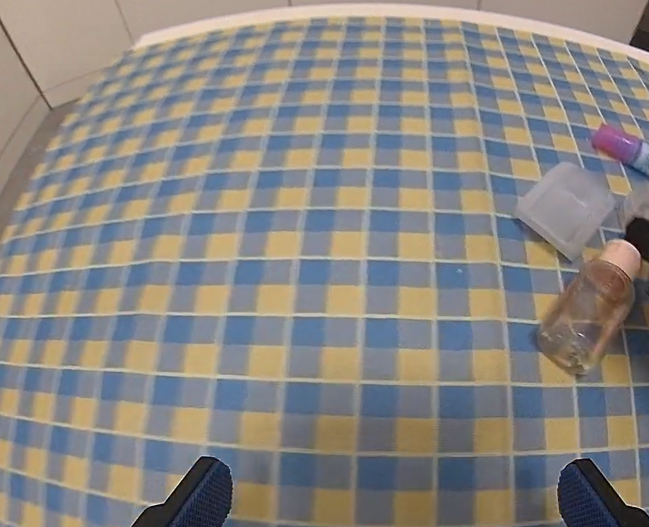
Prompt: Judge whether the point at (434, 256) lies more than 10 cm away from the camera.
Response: Yes

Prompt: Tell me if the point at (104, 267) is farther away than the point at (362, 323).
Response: Yes

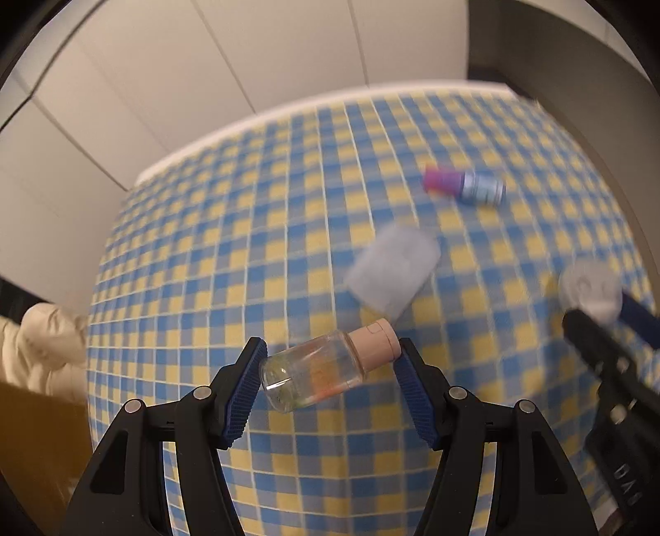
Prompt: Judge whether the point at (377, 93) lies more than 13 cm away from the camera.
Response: Yes

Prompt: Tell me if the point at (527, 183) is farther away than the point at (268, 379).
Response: Yes

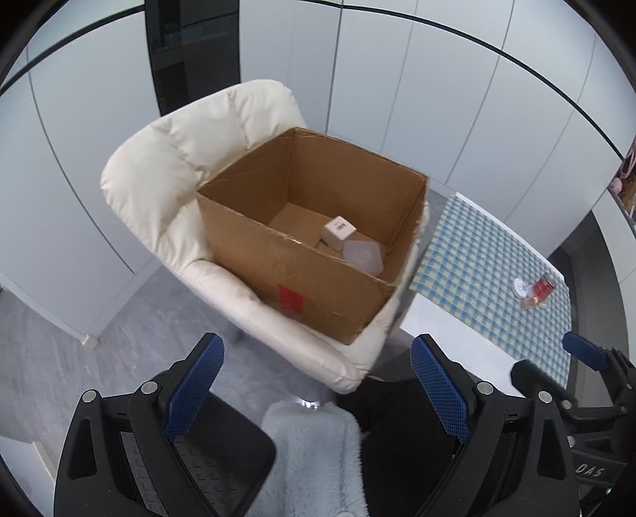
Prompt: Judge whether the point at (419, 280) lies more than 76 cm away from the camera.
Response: No

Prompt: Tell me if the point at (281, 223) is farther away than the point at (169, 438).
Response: Yes

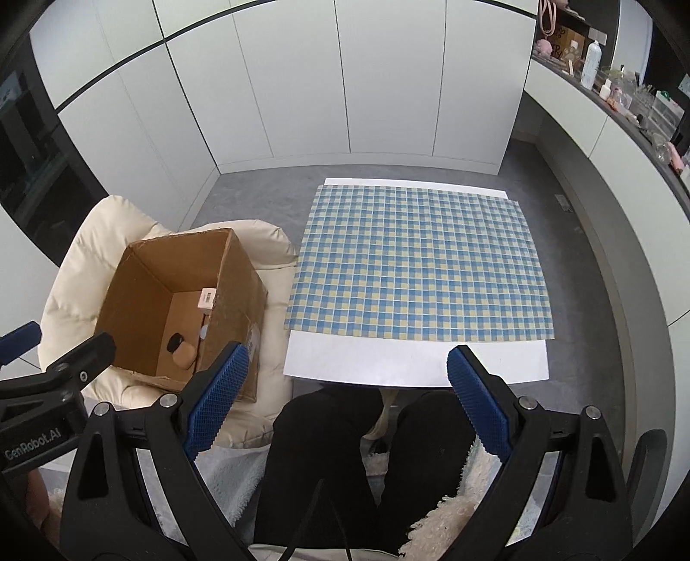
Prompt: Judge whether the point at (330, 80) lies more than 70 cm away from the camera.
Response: Yes

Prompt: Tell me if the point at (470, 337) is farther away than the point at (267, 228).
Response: No

